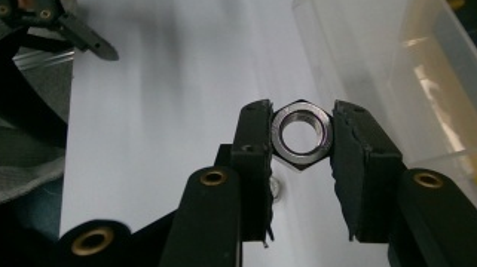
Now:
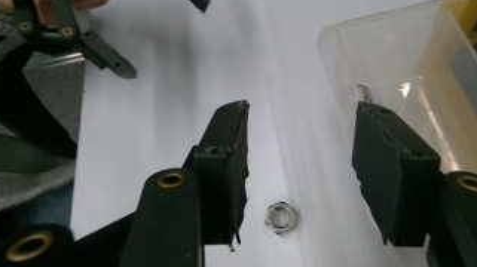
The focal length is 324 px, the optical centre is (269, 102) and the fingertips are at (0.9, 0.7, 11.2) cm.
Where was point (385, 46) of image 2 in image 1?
[364, 10]
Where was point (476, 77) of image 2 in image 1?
[457, 43]
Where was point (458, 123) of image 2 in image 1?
[442, 88]
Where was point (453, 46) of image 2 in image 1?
[433, 9]
